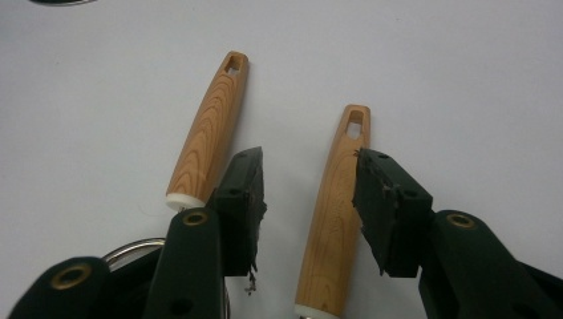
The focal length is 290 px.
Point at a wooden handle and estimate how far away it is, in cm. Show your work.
Pixel: (199, 162)
Endpoints: (192, 125), (230, 140)
Apparent size = √((230 - 192)² + (140 - 125)²) = 41 px
Real size ≈ 2.3 cm
Depth = focal length × real size / apparent size = 290 × 2.3 / 41 = 16.3 cm
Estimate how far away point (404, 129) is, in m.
0.182
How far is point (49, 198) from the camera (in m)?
0.178
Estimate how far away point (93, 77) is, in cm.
22.4
